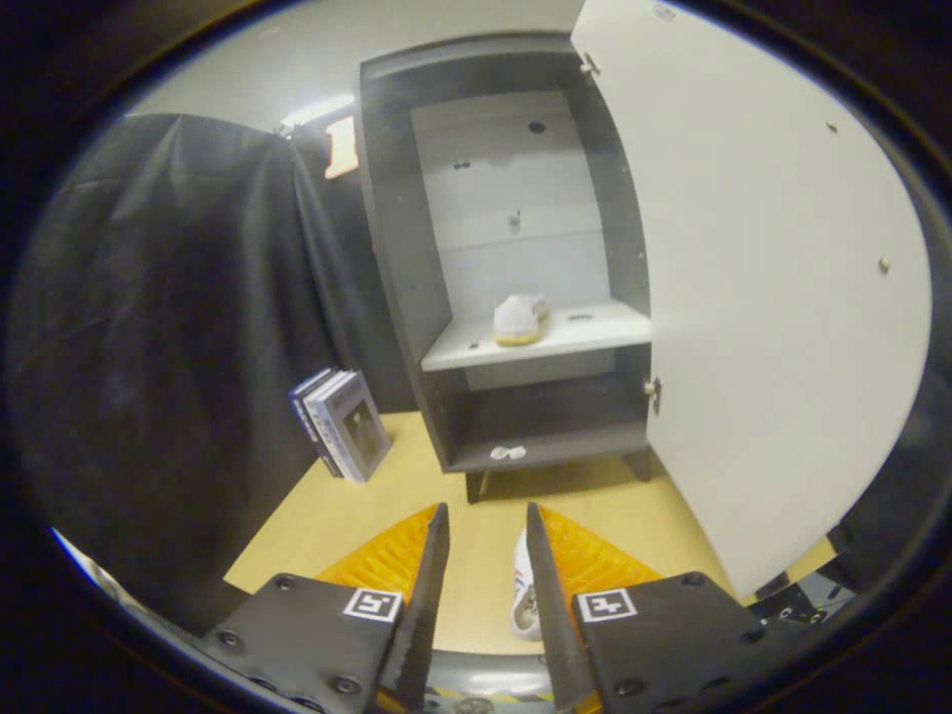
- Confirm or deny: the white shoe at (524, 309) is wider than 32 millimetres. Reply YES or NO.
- YES.
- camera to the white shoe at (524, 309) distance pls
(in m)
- 0.44 metres.
